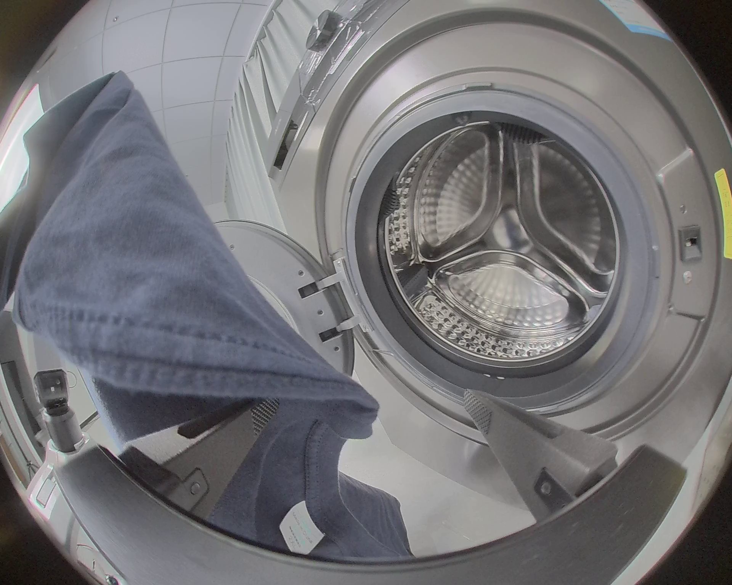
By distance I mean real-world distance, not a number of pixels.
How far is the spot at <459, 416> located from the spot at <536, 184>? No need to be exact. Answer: 43 centimetres
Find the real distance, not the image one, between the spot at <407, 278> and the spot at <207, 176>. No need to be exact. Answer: 422 centimetres
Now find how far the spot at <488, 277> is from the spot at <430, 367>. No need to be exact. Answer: 29 centimetres
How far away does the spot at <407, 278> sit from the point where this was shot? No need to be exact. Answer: 48 centimetres
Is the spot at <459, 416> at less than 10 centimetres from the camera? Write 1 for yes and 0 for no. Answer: 0
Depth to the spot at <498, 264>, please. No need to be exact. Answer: 40 centimetres
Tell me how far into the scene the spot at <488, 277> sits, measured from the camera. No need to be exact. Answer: 43 centimetres
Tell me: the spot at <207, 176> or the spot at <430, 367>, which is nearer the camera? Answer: the spot at <430, 367>
